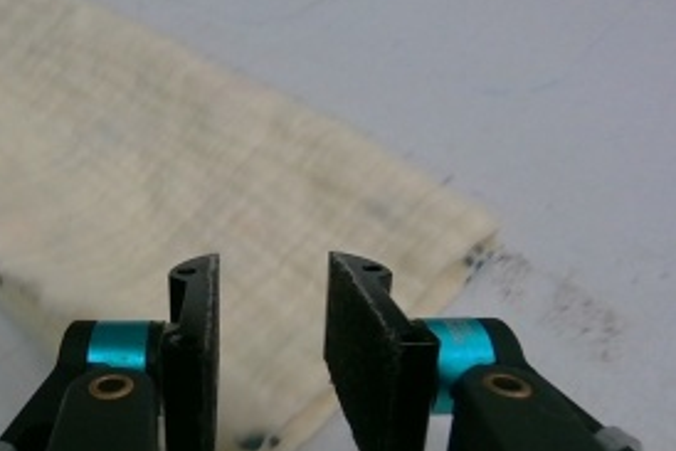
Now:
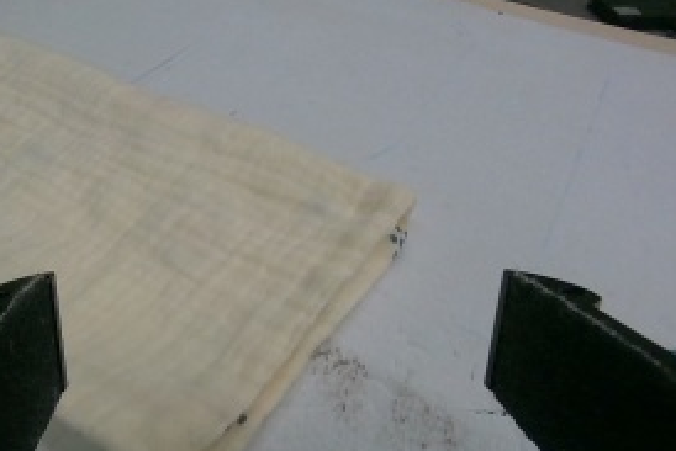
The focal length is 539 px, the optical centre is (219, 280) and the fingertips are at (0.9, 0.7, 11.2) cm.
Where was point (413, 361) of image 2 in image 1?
[576, 261]
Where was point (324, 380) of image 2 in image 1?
[490, 270]
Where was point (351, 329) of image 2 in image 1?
[511, 230]
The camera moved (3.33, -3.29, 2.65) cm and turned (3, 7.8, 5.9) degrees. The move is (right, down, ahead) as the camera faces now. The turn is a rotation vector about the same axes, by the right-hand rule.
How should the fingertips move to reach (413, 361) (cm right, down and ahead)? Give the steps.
In image 1: (576, 261)
Lens distortion: small
With the camera's turn undone = (576, 261) rotated by (-3, -7.8, -5.9) degrees = (476, 259)
Shift in y = 259 - 361 = -102 px
Pixels from centre = 259 - 280 = -21 px
Depth = (focal length · move down - pixels from centre · move ahead) / shift = (539 · (-3.29) - (-21) · 2.65) / (-102) = (-1773.31 - (-55.65)) / (-102) = -1717.66 / (-102) = 16.8 cm
Right of the camera = (x - centre x) · depth / focal length = (413 - 219) · 16.8 / 539 = 6.0 cm
Down from the camera = (y - centre y) · depth / focal length = (361 - 280) · 16.8 / 539 = 2.5 cm
From the fingertips = (right, down, depth) - fingertips = (6.0, 2.5, 16.8) - (0.9, 0.7, 11.2) = (5.1, 1.8, 5.6) cm
Between the fingers? no
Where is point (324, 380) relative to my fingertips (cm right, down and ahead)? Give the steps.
In image 1: (490, 270)
Lens distortion: small
With the camera's turn undone = (490, 270) rotated by (-3, -7.8, -5.9) degrees = (403, 275)
Shift in y = 275 - 380 = -105 px
Pixels from centre = 275 - 280 = -5 px
Depth = (focal length · move down - pixels from centre · move ahead) / shift = (539 · (-3.29) - (-5) · 2.65) / (-105) = (-1773.31 - (-13.25)) / (-105) = -1760.06 / (-105) = 16.8 cm
Right of the camera = (x - centre x) · depth / focal length = (324 - 219) · 16.8 / 539 = 3.3 cm
Down from the camera = (y - centre y) · depth / focal length = (380 - 280) · 16.8 / 539 = 3.1 cm
From the fingertips = (right, down, depth) - fingertips = (3.3, 3.1, 16.8) - (0.9, 0.7, 11.2) = (2.4, 2.4, 5.6) cm
Between the fingers? no
